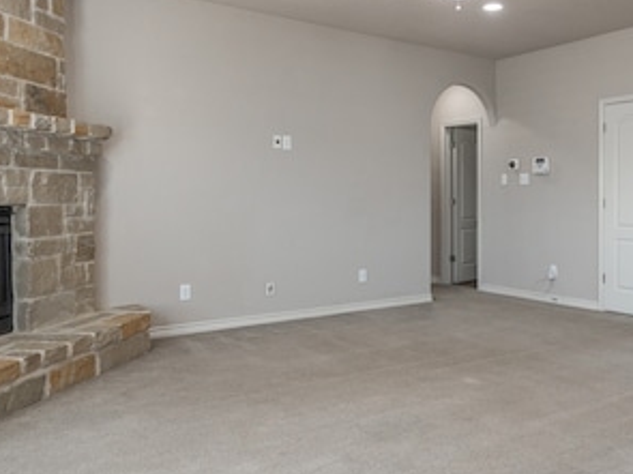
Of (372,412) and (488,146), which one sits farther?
(488,146)

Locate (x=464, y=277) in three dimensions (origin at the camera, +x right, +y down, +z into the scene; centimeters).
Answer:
(198, 53, 834)

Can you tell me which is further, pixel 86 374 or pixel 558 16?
pixel 558 16

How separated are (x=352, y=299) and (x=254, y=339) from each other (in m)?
1.40

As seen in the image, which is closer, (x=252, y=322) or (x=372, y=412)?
(x=372, y=412)

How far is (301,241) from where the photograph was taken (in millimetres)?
6061

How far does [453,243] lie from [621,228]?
2666 mm

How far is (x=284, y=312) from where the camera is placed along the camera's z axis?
5.99m

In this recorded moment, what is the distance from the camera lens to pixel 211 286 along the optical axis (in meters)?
5.64

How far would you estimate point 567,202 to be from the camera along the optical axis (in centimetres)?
643

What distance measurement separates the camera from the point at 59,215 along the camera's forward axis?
4693 mm

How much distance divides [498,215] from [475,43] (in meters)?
2.02

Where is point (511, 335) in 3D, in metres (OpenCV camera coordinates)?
(1.61, 0.81, 5.15)

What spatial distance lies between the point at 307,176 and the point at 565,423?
11.5 ft

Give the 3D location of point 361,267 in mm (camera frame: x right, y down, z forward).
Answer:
(476, 286, 6418)

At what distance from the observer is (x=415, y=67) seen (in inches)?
259

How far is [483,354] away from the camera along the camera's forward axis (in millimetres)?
4579

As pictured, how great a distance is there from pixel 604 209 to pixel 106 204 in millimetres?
4508

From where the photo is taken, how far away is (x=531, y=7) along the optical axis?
506cm

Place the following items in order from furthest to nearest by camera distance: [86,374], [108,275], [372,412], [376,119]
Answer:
[376,119] → [108,275] → [86,374] → [372,412]

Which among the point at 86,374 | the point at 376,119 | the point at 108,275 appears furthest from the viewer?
the point at 376,119

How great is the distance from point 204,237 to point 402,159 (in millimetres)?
2199

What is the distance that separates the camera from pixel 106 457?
3119 millimetres
